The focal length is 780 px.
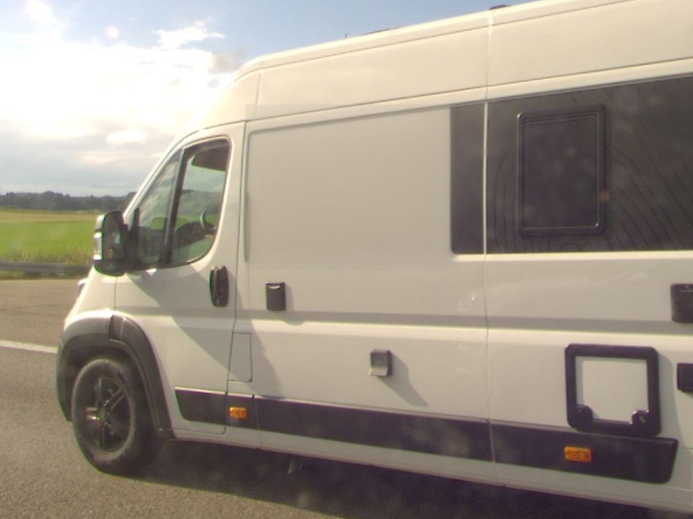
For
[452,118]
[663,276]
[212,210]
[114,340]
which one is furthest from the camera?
[114,340]

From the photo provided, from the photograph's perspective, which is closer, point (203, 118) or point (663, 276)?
point (663, 276)

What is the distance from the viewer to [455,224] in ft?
11.5

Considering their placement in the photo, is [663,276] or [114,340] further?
[114,340]

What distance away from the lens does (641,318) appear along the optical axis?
3.00 m

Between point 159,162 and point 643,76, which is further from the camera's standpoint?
point 159,162

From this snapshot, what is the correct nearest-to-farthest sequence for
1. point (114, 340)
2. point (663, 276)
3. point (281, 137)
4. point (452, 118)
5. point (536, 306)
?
1. point (663, 276)
2. point (536, 306)
3. point (452, 118)
4. point (281, 137)
5. point (114, 340)

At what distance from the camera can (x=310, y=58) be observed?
13.6 ft

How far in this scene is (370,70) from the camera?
12.7 ft

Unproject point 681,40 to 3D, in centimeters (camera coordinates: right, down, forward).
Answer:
(133, -83, 297)

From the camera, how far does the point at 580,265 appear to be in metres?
3.15

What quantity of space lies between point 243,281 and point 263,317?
218mm

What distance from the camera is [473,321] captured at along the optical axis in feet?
11.4

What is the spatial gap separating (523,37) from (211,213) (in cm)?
200

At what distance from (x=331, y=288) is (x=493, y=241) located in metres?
0.90

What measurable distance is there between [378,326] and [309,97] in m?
1.21

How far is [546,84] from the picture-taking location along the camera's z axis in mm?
3274

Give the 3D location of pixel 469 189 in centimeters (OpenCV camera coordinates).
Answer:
(56, -30, 348)

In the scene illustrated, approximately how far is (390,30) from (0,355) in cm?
748

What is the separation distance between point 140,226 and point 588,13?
3.02 m

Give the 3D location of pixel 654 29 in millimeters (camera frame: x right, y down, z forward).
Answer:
(1239, -892, 3023)

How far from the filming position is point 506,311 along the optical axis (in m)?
3.36

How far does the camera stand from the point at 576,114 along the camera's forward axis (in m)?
3.22
